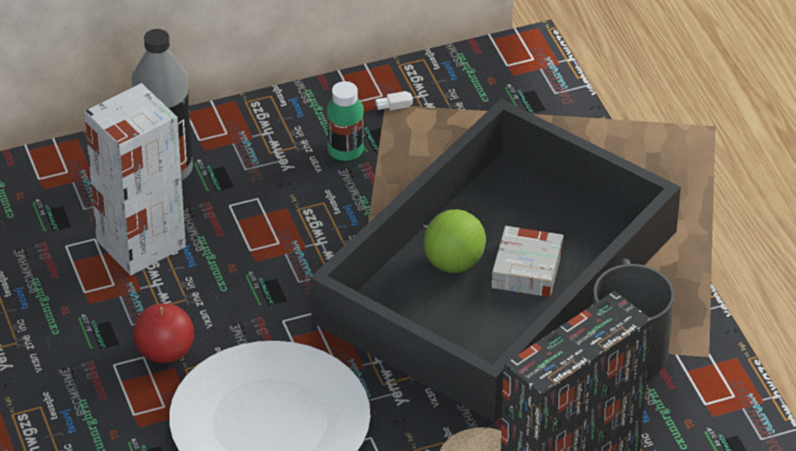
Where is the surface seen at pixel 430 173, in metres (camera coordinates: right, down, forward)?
(0.038, -0.062, 3.574)

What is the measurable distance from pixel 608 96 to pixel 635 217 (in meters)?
1.355

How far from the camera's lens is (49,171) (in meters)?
3.683

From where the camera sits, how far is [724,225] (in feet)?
15.564

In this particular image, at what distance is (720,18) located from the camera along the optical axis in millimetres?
5100

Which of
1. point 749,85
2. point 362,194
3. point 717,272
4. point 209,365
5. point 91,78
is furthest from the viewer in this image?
point 749,85

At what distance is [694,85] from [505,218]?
4.660 feet

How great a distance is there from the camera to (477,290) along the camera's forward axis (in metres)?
3.536

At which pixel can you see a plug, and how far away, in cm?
[395,101], 375.5 cm

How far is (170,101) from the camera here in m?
3.576

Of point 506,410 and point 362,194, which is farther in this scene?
point 362,194

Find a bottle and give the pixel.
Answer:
(344, 122)

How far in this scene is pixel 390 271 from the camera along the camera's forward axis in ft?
11.676

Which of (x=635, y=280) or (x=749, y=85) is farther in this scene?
(x=749, y=85)

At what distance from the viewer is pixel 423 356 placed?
3.403 meters

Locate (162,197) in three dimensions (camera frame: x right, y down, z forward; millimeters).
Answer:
(-274, -32, 3510)

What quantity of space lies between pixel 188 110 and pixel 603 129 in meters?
0.522

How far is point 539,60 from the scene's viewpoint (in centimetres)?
383.1

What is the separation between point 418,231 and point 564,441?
48.1cm
